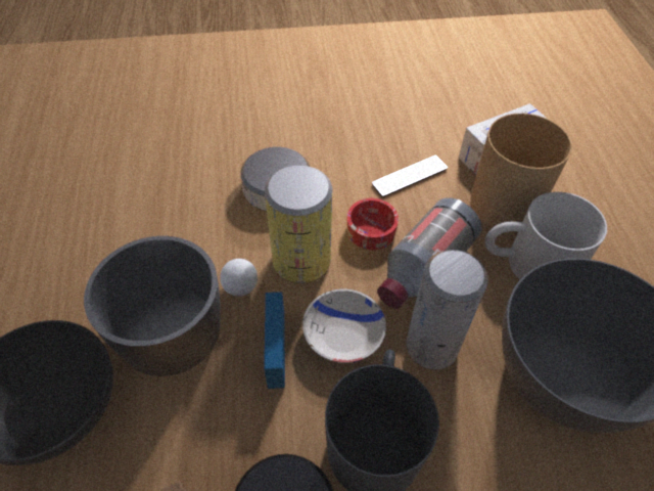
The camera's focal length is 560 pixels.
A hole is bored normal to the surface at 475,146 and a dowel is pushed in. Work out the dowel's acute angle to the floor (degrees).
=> 1°.
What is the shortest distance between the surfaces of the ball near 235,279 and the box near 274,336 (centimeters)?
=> 3 cm.
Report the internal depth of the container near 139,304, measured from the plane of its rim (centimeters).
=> 8 cm.
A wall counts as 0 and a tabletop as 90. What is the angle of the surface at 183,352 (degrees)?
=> 6°.
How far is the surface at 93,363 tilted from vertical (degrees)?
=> 48°.
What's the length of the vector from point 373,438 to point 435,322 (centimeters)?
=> 12 cm.
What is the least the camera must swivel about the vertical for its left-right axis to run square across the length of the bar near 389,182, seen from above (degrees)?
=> 60°.
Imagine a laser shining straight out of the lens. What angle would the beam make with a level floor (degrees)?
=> 52°.
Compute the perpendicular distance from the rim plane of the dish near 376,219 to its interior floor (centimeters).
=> 2 cm.
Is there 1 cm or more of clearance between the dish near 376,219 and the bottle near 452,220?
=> Yes.
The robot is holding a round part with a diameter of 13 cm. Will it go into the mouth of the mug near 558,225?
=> No.
